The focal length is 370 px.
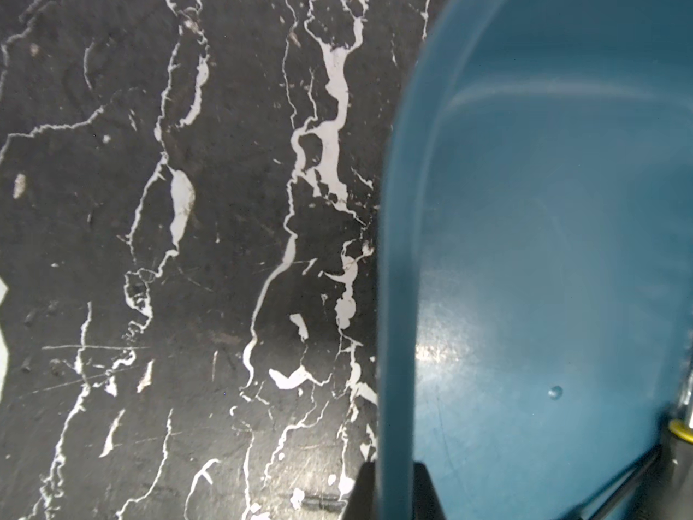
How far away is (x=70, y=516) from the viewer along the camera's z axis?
0.152 m

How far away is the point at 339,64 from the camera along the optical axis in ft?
0.509

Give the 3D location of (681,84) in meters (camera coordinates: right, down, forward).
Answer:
(0.117, -0.057, 0.114)

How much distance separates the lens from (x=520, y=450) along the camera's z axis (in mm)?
143

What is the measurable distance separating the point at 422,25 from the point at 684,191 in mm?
123

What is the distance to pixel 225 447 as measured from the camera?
0.504 ft

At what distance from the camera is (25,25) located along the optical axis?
15.3cm

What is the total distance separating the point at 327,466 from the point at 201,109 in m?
0.144

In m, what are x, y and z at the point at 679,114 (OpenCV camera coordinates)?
(0.121, -0.050, 0.119)

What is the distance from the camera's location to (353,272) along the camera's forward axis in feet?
0.508

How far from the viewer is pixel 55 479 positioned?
5.99 inches

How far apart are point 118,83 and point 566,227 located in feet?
0.575

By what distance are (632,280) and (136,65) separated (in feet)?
0.678

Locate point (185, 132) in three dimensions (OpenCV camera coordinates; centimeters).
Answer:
(-6.0, -4.5, 15.4)

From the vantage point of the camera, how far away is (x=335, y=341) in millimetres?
155

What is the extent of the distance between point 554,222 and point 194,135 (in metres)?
0.142

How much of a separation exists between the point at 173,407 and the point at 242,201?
0.080 metres

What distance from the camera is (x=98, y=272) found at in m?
0.153
